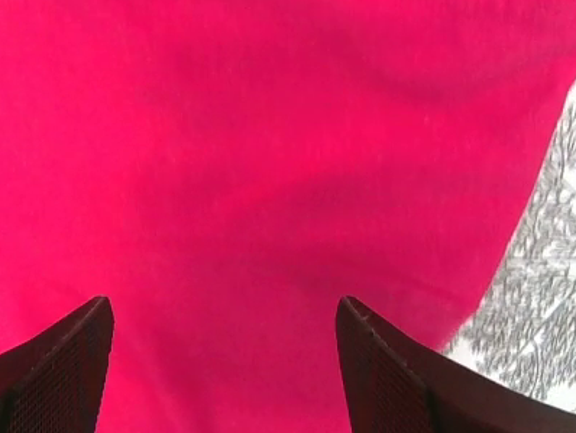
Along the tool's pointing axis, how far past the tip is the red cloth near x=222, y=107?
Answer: 75 millimeters
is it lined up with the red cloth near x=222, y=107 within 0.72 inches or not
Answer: yes
